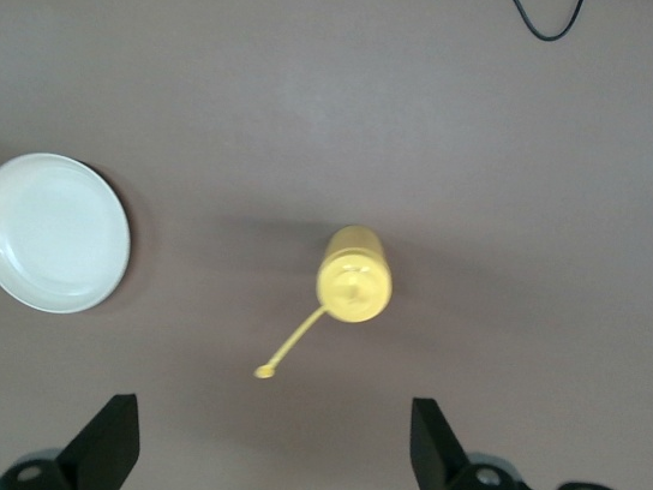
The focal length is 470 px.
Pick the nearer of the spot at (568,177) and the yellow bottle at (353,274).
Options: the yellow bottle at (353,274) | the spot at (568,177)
the yellow bottle at (353,274)
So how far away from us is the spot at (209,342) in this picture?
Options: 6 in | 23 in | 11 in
23 in
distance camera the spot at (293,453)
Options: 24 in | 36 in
24 in
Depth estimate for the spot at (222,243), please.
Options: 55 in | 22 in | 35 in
22 in
